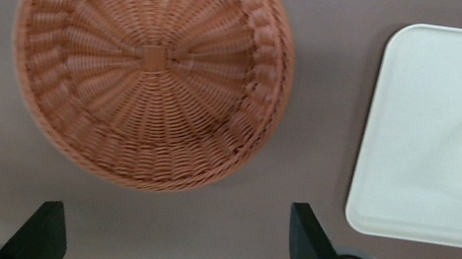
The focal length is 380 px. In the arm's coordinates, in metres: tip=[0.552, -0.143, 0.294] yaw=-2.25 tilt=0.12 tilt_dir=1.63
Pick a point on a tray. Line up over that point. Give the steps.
Tray: at (443, 141)
Spot straight below the gripper: (218, 72)
Error right in the picture ≈ 0.265 m
Error up in the picture ≈ -0.083 m
Picture right, in the arm's axes = (cos(yaw), sin(yaw)) = (cos(-2.25), sin(-2.25)) = (-0.628, -0.778)
Picture up, in the arm's axes = (-sin(yaw), cos(yaw)) = (0.778, -0.628)
Move = error right * picture right + error up * picture up = 0.265 * (-0.628, -0.778) + (-0.083) * (0.778, -0.628) = (-0.231, -0.154) m
Goal = tip + move = (0.552, -0.143) + (-0.231, -0.154) = (0.321, -0.297) m
Length of the move = sqrt((-0.231)^2 + (-0.154)^2) = 0.278 m
Lined up to begin with (within 0.02 m)? 0.278 >= 0.02, so no
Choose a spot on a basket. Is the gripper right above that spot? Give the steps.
Basket: at (152, 51)
Spot straight below the gripper: (218, 72)
Error right in the picture ≈ -0.073 m
Error up in the picture ≈ 0.023 m
Picture right, in the arm's axes = (cos(yaw), sin(yaw)) = (cos(-2.25), sin(-2.25)) = (-0.628, -0.778)
Picture up, in the arm's axes = (-sin(yaw), cos(yaw)) = (0.778, -0.628)
Move = error right * picture right + error up * picture up = -0.073 * (-0.628, -0.778) + 0.023 * (0.778, -0.628) = (0.064, 0.042) m
Goal = tip + move = (0.552, -0.143) + (0.064, 0.042) = (0.616, -0.101) m
Length of the move = sqrt(0.064^2 + 0.042^2) = 0.077 m
Lined up (within 0.02 m)? 0.077 >= 0.02, so no
